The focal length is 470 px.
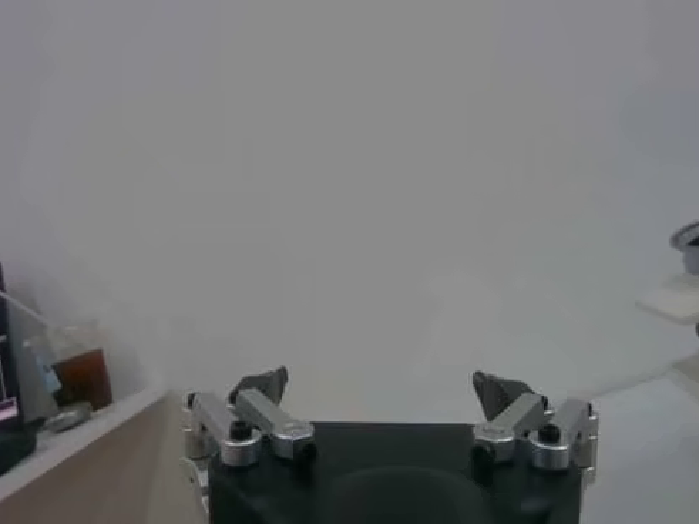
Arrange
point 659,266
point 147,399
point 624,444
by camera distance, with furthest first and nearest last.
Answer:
point 147,399
point 659,266
point 624,444

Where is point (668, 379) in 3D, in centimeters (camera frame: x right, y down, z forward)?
(42.0, 15.4, 59.8)

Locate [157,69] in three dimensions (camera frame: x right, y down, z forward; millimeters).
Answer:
(-283, -283, 695)

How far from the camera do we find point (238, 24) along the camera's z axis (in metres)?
0.676

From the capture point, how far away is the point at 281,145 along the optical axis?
0.675m

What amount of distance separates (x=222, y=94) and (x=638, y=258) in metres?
0.624

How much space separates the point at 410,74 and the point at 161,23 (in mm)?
374

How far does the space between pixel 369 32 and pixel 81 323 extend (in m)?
0.587

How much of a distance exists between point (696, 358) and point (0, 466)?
2.073ft

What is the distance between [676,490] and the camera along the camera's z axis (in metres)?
0.408

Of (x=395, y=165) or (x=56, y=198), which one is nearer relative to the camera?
(x=395, y=165)

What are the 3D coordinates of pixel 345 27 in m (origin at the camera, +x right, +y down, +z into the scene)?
(-0.006, -0.328, 0.656)

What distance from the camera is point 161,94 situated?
69.5 centimetres

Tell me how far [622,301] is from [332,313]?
1.313 ft

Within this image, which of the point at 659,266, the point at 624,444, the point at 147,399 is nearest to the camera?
the point at 624,444

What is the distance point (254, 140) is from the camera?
26.76 inches

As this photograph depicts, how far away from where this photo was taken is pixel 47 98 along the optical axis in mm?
720

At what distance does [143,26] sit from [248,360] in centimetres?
51.7

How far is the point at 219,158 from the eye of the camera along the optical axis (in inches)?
27.08

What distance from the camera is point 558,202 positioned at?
62.6cm

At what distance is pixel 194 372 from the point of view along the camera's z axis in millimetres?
712
